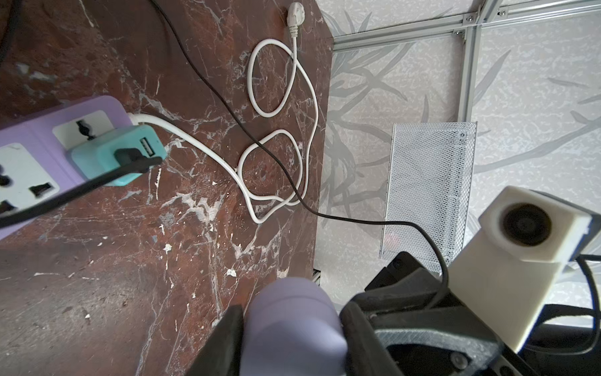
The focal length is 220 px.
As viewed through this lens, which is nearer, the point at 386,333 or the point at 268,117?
the point at 386,333

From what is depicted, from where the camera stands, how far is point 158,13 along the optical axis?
0.720ft

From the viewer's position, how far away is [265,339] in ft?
0.241

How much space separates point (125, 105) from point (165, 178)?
7.5 centimetres

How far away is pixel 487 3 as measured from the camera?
534mm

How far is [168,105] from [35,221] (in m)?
0.143

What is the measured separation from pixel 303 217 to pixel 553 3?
74.8 centimetres

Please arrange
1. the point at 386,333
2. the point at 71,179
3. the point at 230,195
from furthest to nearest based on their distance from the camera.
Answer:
1. the point at 230,195
2. the point at 71,179
3. the point at 386,333

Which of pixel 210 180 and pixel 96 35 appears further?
pixel 210 180

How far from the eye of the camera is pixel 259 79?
37.8 cm

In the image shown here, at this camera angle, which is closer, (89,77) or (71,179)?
(71,179)

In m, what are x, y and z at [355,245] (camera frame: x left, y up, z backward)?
(-0.184, -0.180, -0.759)

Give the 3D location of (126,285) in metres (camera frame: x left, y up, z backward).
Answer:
(0.173, -0.091, -0.217)

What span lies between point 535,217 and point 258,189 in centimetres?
35.2

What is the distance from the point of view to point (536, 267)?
12.7 cm

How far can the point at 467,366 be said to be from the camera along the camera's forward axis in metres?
0.117

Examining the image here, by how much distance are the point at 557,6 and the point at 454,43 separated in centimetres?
19.1

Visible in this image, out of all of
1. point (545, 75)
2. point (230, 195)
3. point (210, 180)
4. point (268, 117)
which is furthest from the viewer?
point (545, 75)

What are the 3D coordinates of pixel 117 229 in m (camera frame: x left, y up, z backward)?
(0.172, -0.037, -0.205)

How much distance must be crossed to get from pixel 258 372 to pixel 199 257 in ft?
0.837

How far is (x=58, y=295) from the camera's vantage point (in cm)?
17.1

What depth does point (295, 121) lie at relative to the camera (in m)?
0.517

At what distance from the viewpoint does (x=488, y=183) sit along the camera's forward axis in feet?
2.013
